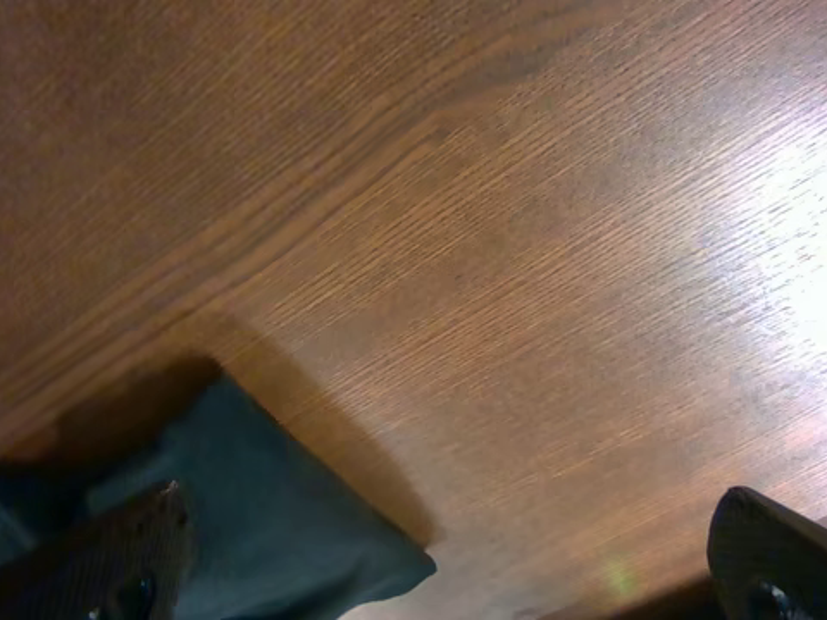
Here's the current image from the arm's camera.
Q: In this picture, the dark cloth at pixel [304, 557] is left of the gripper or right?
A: Pretty sure it's left.
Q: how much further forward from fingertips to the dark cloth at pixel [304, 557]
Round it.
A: 6 inches.
